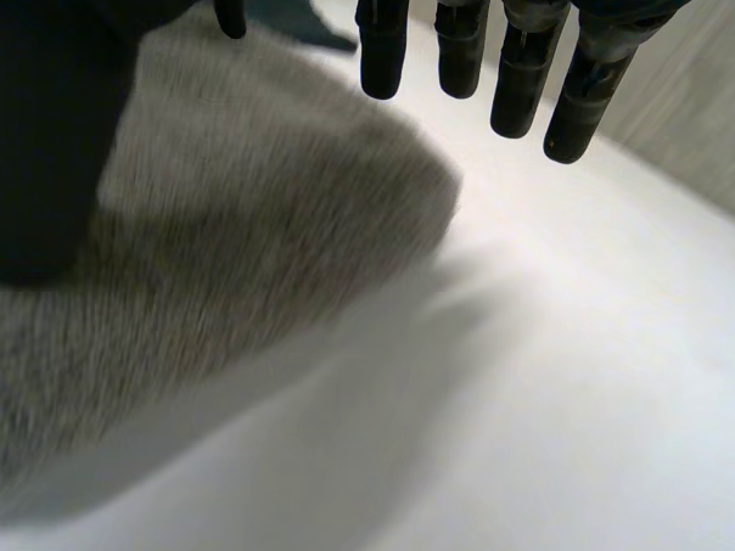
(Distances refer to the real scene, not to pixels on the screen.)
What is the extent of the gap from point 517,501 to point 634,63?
57.8cm

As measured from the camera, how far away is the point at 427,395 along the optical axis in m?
0.17

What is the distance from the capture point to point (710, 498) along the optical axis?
0.608 feet

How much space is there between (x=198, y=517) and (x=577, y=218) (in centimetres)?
31.7

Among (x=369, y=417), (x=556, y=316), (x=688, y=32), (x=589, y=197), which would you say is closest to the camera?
(x=369, y=417)

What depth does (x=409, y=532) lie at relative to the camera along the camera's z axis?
0.13 m

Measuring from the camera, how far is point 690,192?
54.7cm

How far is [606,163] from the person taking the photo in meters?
0.50

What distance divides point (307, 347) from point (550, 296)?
0.474ft

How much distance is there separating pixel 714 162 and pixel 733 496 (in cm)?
46.4

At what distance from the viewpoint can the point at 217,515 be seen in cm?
12.4

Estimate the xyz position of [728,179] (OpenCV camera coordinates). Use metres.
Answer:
(0.395, -0.105, 0.522)

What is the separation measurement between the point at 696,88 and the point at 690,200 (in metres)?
0.12

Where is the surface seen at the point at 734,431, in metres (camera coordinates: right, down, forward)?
(0.171, 0.072, 0.223)

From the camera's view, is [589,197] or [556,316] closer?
[556,316]

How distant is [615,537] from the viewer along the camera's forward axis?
157 mm

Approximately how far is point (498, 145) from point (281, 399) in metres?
0.33

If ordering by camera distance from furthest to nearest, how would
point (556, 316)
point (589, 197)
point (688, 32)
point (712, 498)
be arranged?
point (688, 32) → point (589, 197) → point (556, 316) → point (712, 498)

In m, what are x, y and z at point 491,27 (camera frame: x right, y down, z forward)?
(0.173, -0.347, 0.663)

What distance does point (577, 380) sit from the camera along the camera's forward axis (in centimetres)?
20.9

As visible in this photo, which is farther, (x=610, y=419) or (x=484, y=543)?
(x=610, y=419)

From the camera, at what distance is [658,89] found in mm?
546
